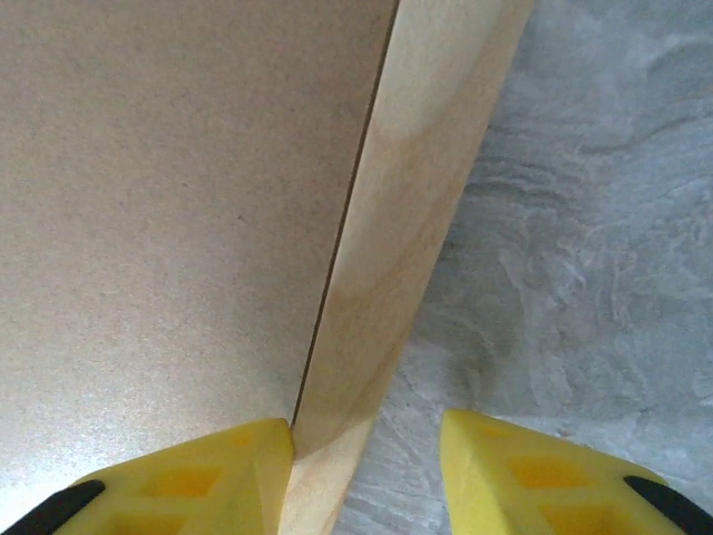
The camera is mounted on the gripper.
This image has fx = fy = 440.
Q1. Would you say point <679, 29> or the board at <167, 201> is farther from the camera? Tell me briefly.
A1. That's the board at <167, 201>.

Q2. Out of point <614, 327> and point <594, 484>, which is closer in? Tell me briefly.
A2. It's point <594, 484>.

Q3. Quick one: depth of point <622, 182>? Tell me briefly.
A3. Around 7.2 centimetres.

